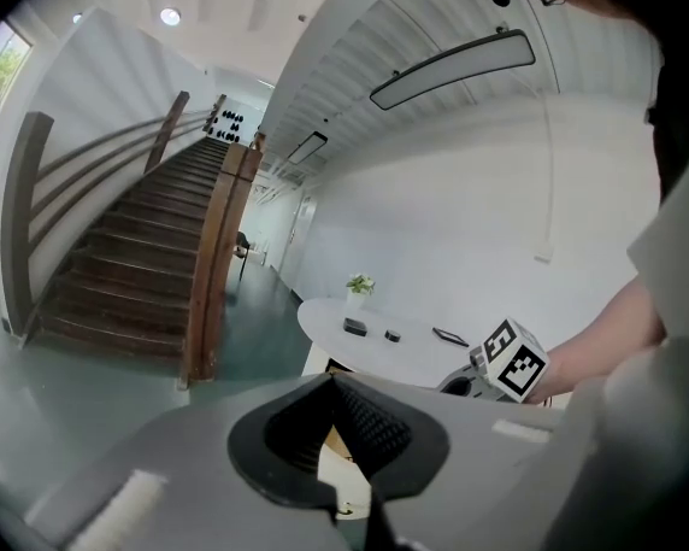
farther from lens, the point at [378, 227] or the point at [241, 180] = point at [378, 227]
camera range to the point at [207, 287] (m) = 0.8
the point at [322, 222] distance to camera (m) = 2.8
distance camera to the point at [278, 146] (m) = 3.0
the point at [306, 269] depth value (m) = 2.9
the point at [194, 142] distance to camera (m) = 2.6
